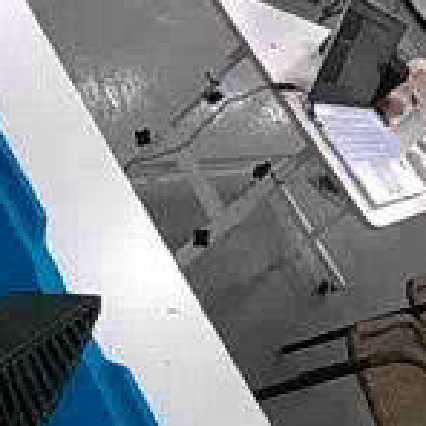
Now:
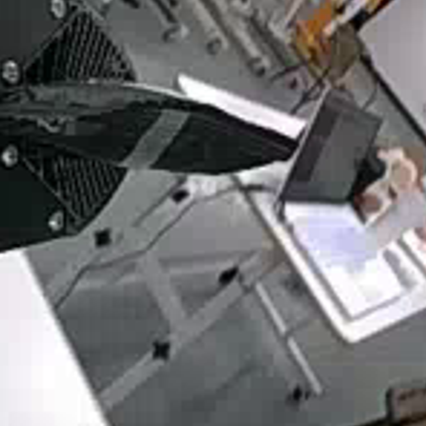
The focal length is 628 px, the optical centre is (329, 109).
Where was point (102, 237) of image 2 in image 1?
[142, 136]
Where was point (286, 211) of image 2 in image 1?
[315, 110]
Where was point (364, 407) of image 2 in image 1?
[385, 299]
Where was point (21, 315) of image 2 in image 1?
[100, 170]
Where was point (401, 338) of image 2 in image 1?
[421, 242]
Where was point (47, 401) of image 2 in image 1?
[128, 237]
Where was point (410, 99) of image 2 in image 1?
out of view
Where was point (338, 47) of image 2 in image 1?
out of view
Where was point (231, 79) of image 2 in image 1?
out of view
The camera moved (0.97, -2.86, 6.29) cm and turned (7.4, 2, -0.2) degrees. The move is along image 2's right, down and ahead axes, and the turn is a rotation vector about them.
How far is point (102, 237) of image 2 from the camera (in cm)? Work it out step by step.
Same point in image 1: (142, 136)
Lens distortion: small
Corrected for the turn = (142, 136) rotated by (-7.4, -2, 0.2) degrees = (115, 218)
Disparity in y = 218 - 237 = -19 px
Pixels from centre = 218 - 109 = 109 px
Depth = (focal length * move down - pixels from centre * move ahead) / disparity = (628 * (-2.86) - 109 * 6.29) / (-19) = (-1796.08 - 685.61) / (-19) = -2481.69 / (-19) = 130.6 cm
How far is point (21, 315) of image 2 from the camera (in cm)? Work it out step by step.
Same point in image 1: (100, 170)
Lens distortion: small
Corrected for the turn = (100, 170) rotated by (-7.4, -2, 0.2) degrees = (69, 254)
Disparity in y = 254 - 315 = -61 px
Pixels from centre = 254 - 109 = 145 px
Depth = (focal length * move down - pixels from centre * move ahead) / disparity = (628 * (-2.86) - 145 * 6.29) / (-61) = (-1796.08 - 912.05) / (-61) = -2708.13 / (-61) = 44.4 cm
